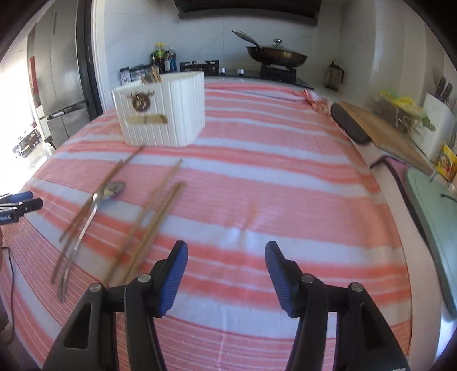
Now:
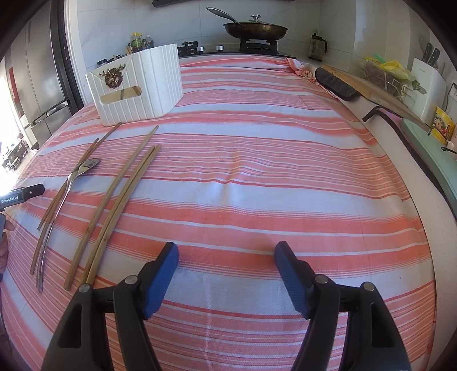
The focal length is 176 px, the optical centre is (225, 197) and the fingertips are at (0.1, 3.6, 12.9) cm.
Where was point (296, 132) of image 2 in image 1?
[308, 180]
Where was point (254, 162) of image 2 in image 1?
[269, 210]
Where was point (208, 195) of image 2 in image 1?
[228, 239]
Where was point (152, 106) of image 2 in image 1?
[176, 136]
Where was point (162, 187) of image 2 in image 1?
[188, 226]
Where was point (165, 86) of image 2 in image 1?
[190, 117]
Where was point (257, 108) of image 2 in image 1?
[275, 149]
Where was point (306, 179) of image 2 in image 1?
[311, 230]
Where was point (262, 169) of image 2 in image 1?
[275, 217]
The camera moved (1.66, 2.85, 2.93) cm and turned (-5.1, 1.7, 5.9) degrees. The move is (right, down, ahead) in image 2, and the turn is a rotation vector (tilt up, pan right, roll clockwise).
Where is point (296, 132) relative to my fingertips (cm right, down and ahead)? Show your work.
Match in image 1: (308, 180)
Lens distortion: too large to triangulate
Estimated depth ≈ 21.1 cm
Right of the camera ≈ 9.5 cm
Down from the camera ≈ -8.7 cm
From the fingertips = (right, down, depth) − fingertips = (9.5, -8.7, 21.1) − (0.1, 3.6, 12.9) = (9.4, -12.3, 8.2) cm
If I closed now, would that point be between the fingertips? no
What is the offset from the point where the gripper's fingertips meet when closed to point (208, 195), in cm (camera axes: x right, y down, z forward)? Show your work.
Match in image 1: (228, 239)
Lens distortion: small
Without the rotation = (228, 239) rotated by (5.1, -1.7, -5.9) degrees = (226, 223)
Parallax in y = 223 − 195 = 28 px
Pixels from centre = 223 − 197 = 26 px
Depth = (focal length × move down − pixels from centre × move ahead) / parallax = (176 × 2.85 − 26 × 2.93) / 28 = (501.6 − 76.18) / 28 = 425.42 / 28 = 15.2 cm
Right of the camera = (x − centre x) × depth / focal length = (208 − 225) × 15.2 / 176 = -1.5 cm
Down from the camera = (y − centre y) × depth / focal length = (195 − 197) × 15.2 / 176 = -0.2 cm
From the fingertips = (right, down, depth) − fingertips = (-1.5, -0.2, 15.2) − (0.1, 3.6, 12.9) = (-1.6, -3.8, 2.3) cm
If I closed now, would that point be between the fingertips? no
